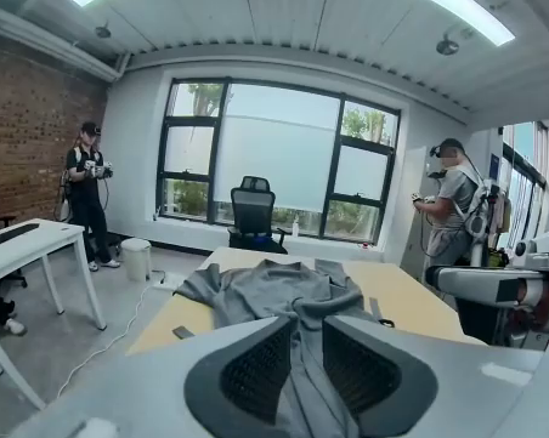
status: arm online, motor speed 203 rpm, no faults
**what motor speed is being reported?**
203 rpm

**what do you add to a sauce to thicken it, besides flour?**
cornstarch mixed with water

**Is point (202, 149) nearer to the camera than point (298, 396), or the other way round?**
point (298, 396)

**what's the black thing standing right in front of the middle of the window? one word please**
chair

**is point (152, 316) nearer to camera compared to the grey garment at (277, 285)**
no

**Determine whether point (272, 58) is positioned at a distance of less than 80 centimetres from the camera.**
no

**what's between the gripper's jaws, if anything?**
part of the grey shirt

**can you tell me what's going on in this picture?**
a grey shirt is laid out on a table in front of a gripper, with two people wearing headgear and backpacks standing on either side of a room with a big window.

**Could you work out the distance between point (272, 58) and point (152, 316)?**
Roughly 295 centimetres.

